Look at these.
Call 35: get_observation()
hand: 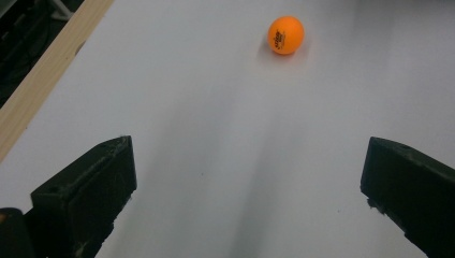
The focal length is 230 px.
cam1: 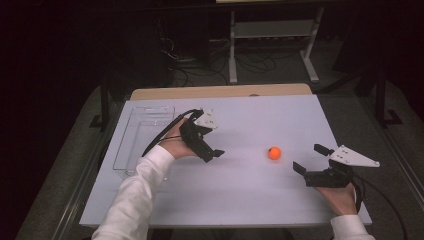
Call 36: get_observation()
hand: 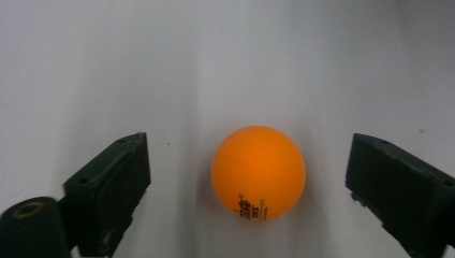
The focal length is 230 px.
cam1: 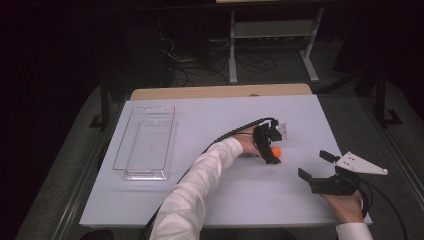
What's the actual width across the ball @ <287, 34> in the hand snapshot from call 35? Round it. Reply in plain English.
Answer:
The ball @ <287, 34> in the hand snapshot from call 35: about 4 centimetres.
